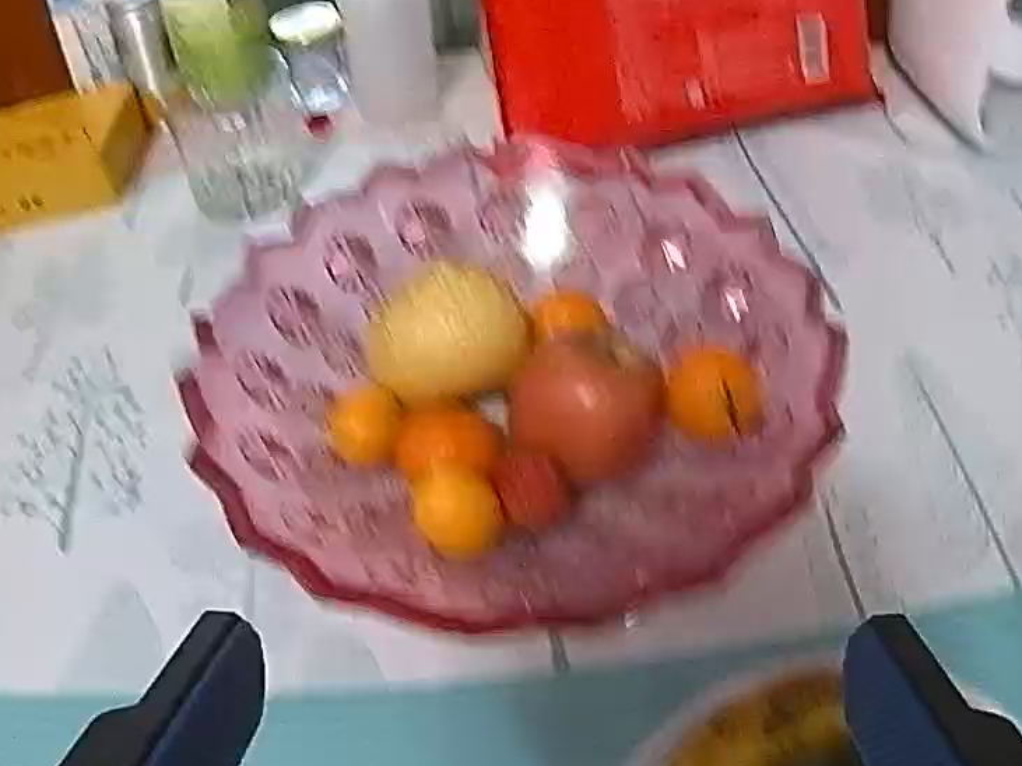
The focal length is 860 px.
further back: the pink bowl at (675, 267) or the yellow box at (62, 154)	yellow box
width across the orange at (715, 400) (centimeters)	4.0
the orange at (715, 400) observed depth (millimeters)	335
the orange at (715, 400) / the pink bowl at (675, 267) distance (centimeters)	10.6
